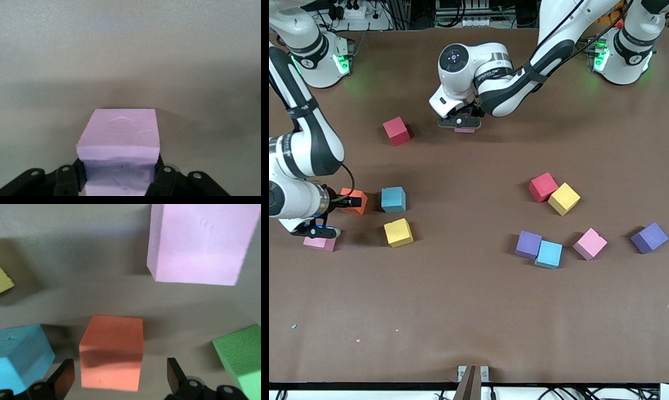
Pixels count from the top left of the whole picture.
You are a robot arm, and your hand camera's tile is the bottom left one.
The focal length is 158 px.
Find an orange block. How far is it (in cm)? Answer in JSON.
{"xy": [112, 351], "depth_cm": 14.7}
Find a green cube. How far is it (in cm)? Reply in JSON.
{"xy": [240, 363], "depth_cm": 17.2}
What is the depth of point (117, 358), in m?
0.15
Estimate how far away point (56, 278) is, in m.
0.18
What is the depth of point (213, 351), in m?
0.22
